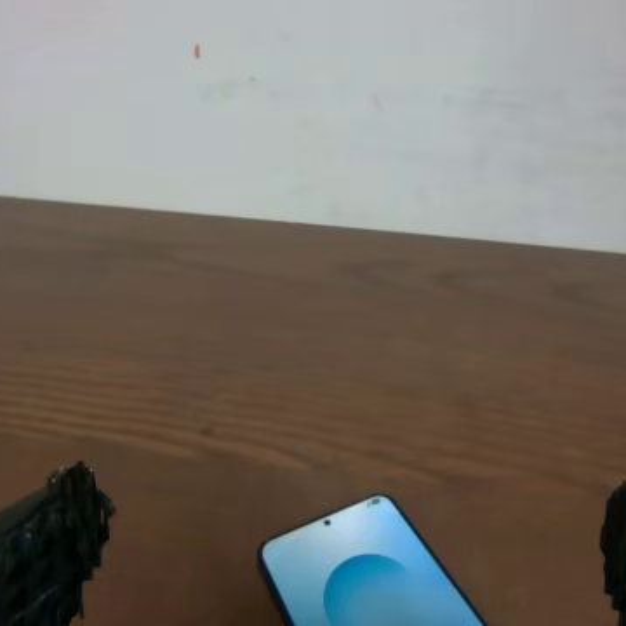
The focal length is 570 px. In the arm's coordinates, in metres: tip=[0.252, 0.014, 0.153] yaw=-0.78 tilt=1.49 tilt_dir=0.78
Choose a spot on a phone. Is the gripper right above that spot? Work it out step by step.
Phone: at (352, 567)
Going straight down, the gripper lands: below the image
Error right in the image ≈ 0.012 m
Error up in the image ≈ 0.099 m
Image right, in the arm's axes = (cos(yaw), sin(yaw)) = (cos(-0.78), sin(-0.78)) = (0.711, -0.703)
Image up, in the arm's axes = (-sin(yaw), cos(yaw)) = (0.703, 0.711)
Move = error right × image right + error up × image up = 0.012 × (0.711, -0.703) + 0.099 × (0.703, 0.711) = (0.078, 0.062) m
Target = tip + move = (0.252, 0.014) + (0.078, 0.062) = (0.330, 0.076) m
Length of the move = √(0.078² + 0.062²) = 0.100 m
Lined up (within 0.02 m)? 0.100 ≥ 0.02, so no
